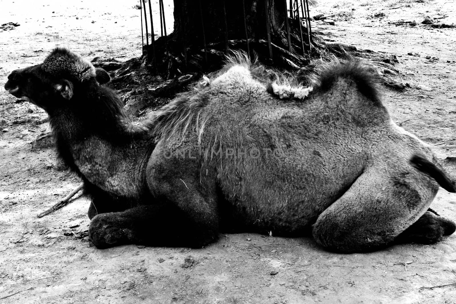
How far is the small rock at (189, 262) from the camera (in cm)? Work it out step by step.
Opposite edges: (183, 261), (195, 261)
Real size ≈ 10.4 cm
Apparent size = 195 - 183 = 12 px
Focal length ≈ 440 px
Distance = focal length · real size / apparent size = 440 · 10.4 / 12 = 381.3 cm
